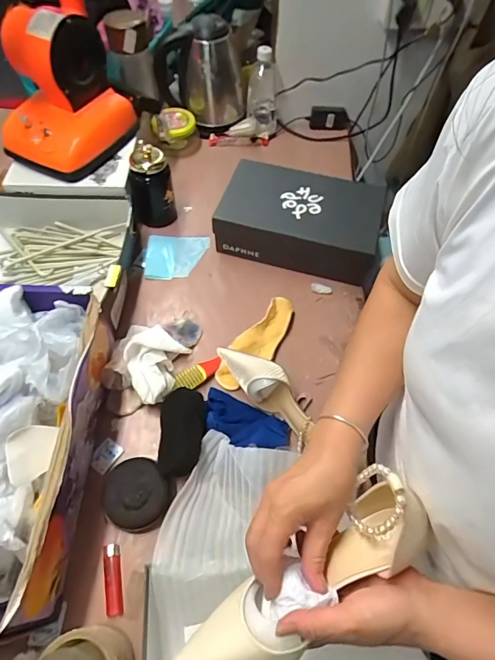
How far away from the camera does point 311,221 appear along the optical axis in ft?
2.383

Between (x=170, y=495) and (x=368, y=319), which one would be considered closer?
(x=368, y=319)

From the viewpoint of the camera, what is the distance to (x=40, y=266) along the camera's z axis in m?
0.744

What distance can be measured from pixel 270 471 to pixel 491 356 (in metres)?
0.345

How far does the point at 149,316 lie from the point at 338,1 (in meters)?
0.791

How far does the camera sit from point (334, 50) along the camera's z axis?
0.944m

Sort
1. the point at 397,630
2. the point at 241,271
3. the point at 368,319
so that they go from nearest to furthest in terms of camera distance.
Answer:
the point at 397,630
the point at 368,319
the point at 241,271

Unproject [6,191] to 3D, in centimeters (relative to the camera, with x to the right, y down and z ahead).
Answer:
(-44.2, -25.4, 73.5)

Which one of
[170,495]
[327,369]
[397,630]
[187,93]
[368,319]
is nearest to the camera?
[397,630]

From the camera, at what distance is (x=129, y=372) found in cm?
62.4

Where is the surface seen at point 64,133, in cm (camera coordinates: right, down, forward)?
(-33.7, -36.4, 73.8)

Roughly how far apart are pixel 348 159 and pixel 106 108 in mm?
591

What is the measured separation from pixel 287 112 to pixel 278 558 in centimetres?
99.3

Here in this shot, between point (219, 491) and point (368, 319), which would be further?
point (219, 491)

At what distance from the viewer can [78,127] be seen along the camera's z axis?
75.9 centimetres

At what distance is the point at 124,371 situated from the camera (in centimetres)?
60.8

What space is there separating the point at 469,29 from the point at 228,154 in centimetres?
54.4

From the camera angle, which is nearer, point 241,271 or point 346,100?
point 241,271

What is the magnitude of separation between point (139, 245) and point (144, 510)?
1.590 ft

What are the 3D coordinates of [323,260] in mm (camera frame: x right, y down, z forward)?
(140, -127, 733)

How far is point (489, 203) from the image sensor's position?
240 millimetres

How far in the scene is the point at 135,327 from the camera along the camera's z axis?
70.4 centimetres

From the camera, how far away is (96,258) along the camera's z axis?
29.82 inches
